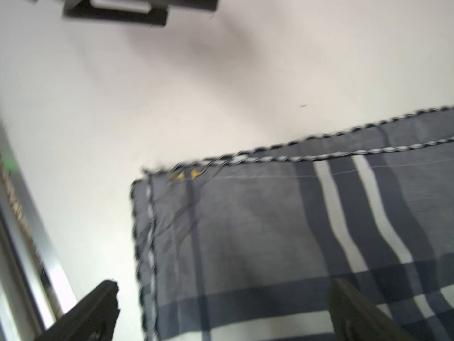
For alignment with the cloth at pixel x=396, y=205, the direction of travel is right.
Projected onto the approach axis, the distance from the fingertips to the cloth comes to 0.111 meters.
